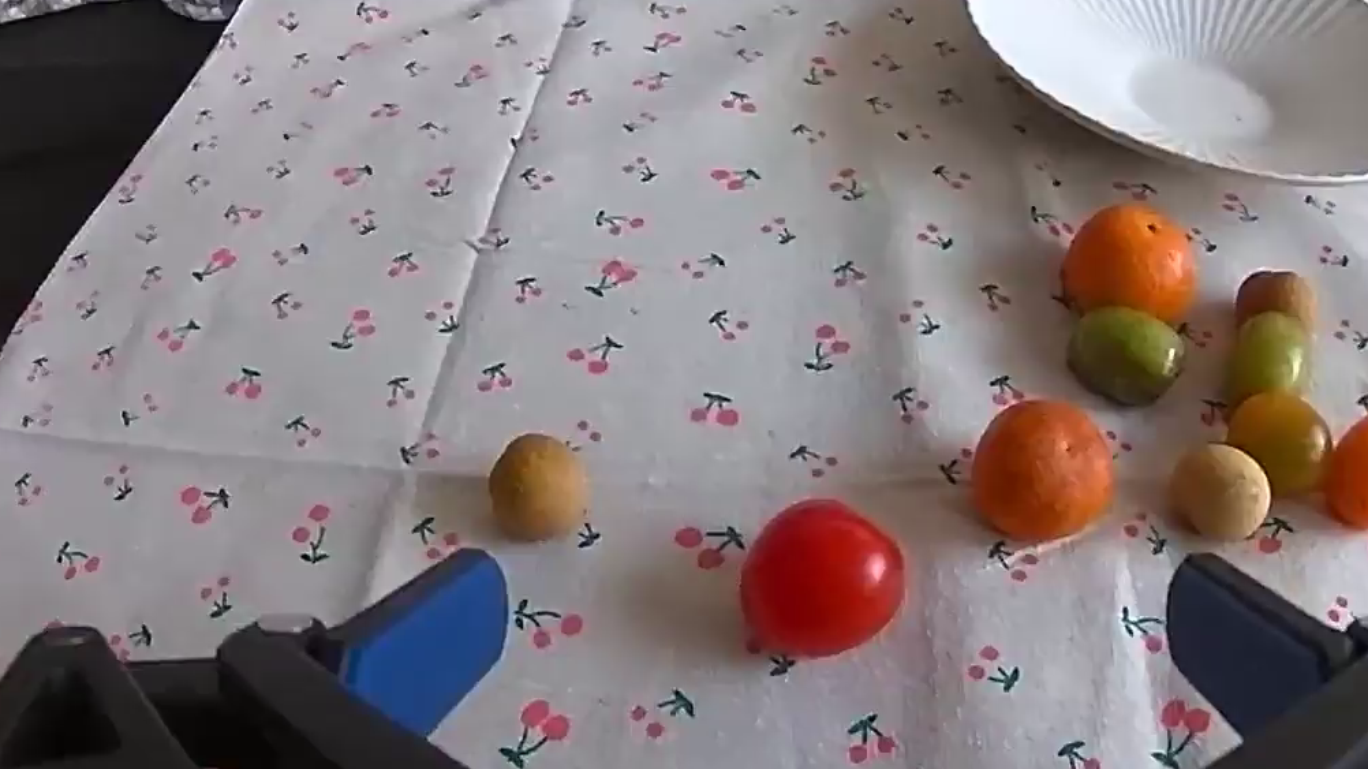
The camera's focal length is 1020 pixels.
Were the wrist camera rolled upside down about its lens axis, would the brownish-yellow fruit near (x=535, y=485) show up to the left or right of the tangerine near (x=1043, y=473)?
right
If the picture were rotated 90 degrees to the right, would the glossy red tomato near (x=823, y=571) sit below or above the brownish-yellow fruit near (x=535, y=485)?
below
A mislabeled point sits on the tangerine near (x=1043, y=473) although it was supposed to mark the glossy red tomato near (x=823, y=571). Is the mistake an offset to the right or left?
right
